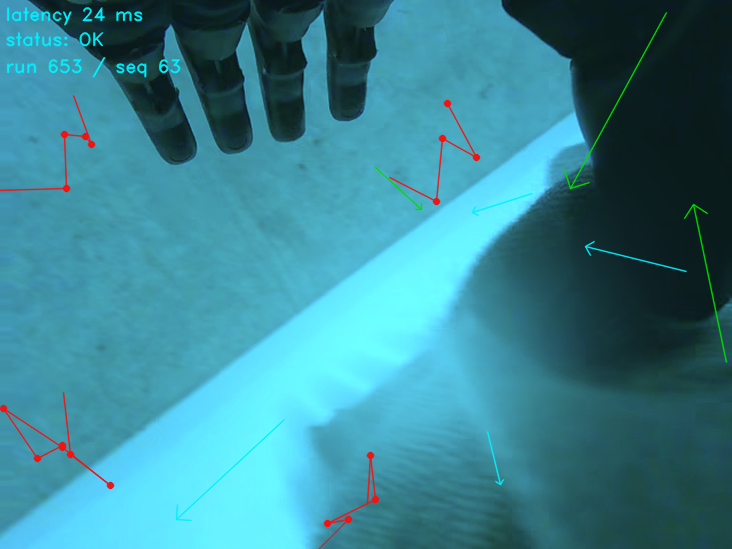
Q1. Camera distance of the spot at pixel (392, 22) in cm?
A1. 63.0 cm

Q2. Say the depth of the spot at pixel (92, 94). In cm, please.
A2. 48.8 cm

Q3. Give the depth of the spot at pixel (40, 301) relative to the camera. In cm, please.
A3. 46.5 cm

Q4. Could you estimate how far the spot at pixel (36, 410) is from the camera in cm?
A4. 46.1 cm

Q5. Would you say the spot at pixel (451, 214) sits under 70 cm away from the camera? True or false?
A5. True

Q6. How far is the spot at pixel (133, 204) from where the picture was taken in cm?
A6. 50.0 cm

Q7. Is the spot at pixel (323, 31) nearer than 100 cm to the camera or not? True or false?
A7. True

